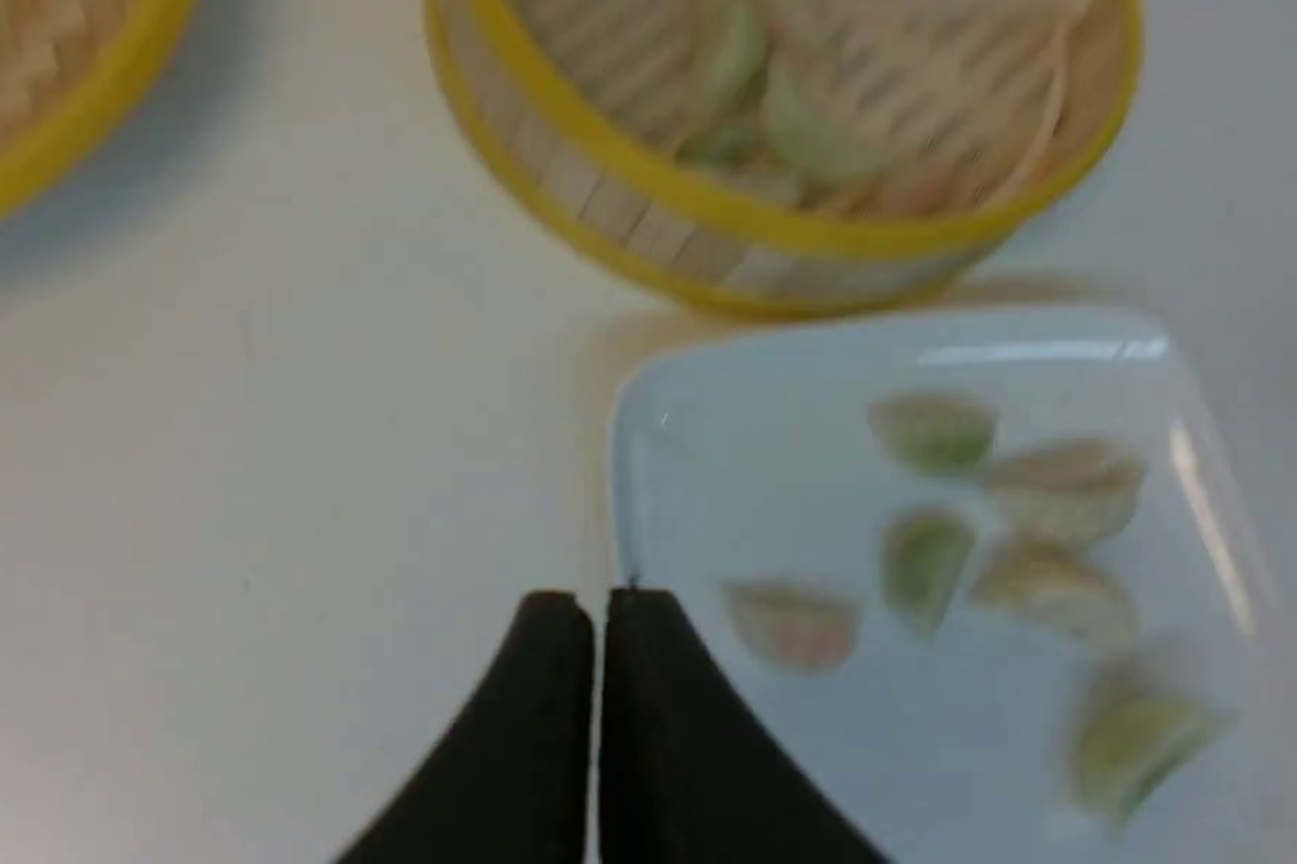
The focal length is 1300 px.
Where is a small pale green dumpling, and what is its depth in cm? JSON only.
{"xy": [931, 541], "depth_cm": 44.1}
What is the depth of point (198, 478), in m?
0.393
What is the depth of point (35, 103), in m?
0.367
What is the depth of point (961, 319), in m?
0.462
